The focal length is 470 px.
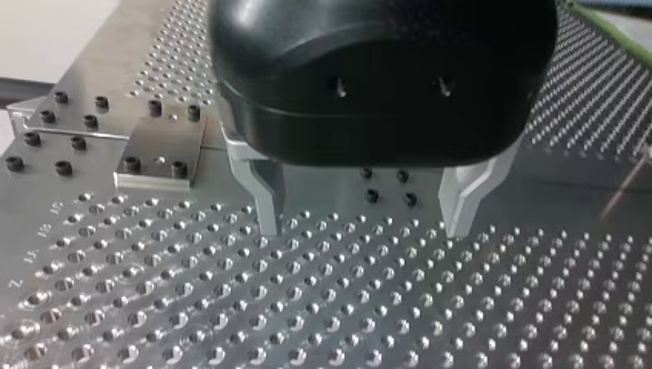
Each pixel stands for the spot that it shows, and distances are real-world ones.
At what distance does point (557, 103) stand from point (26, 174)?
1.782 feet

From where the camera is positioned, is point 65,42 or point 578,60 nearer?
point 65,42

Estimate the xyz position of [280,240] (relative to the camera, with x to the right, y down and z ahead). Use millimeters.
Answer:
(-32, 27, 298)

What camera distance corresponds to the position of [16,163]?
302 millimetres

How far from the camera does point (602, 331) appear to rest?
28.9 cm

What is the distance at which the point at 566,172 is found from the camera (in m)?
0.436

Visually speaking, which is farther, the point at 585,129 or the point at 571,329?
the point at 585,129

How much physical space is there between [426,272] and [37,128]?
29.3 centimetres

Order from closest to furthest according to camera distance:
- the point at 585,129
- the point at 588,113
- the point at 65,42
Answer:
the point at 65,42
the point at 585,129
the point at 588,113

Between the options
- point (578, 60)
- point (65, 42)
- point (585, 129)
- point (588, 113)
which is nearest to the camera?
point (65, 42)

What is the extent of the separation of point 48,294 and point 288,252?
5.08 inches

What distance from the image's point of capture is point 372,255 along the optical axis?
0.303 meters

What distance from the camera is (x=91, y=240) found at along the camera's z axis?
270 millimetres

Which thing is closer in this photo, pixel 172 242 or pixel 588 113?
pixel 172 242

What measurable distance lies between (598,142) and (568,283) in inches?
9.87

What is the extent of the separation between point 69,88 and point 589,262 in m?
0.429

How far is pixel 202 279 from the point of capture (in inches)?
10.49

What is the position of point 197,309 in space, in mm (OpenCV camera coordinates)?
(-71, 58, 247)

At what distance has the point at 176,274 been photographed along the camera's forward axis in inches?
10.33

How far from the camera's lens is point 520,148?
45.5 centimetres

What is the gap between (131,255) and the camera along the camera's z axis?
10.48 inches

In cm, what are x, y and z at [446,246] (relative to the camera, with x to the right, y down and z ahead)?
(8.0, 3.3, 32.4)

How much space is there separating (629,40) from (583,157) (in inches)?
22.20
